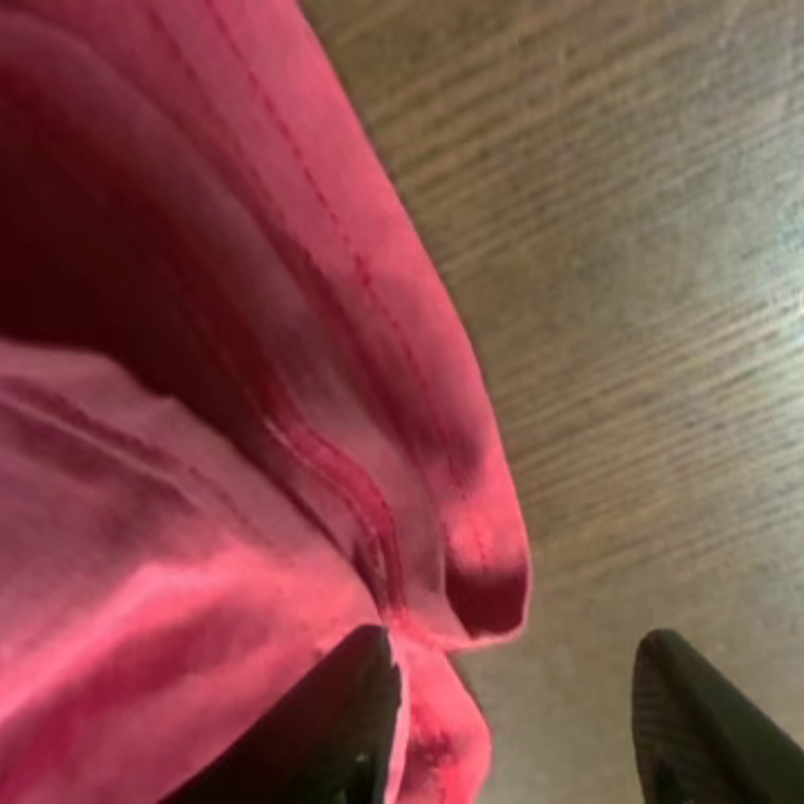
the fabric at pixel column 157, row 472 vertical offset from gripper line, end-effector frame (centimetres): up: 1.7
fingertip approach distance the fabric at pixel column 157, row 472 (centimetres): 2.1
the fabric at pixel column 157, row 472 horizontal offset from tool tip (centimetres): left: 5.3
